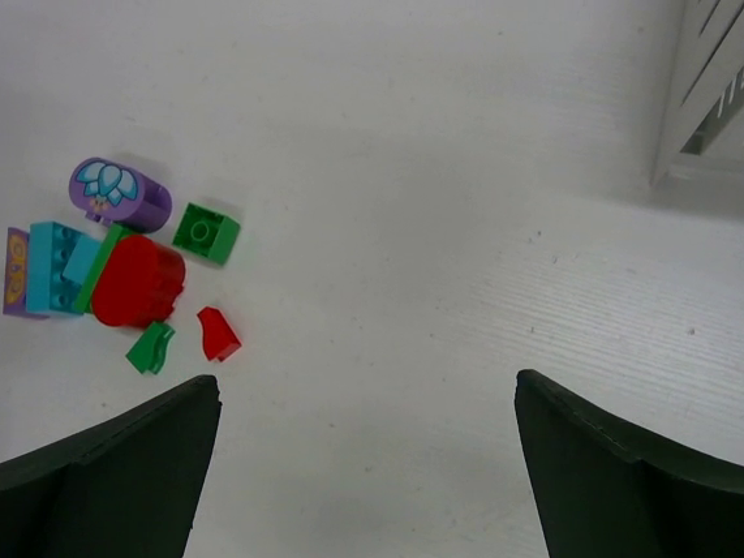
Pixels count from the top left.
Judging by the image, how wide do you think the green brick at pixel 206,234 is? Use mm. Digits only.
37
Depth estimate for the purple brick at pixel 18,237, please. Use mm. Digits only.
360
Looking at this photo, what's the depth of the green brick at pixel 206,234? Use mm. Digits only.
338
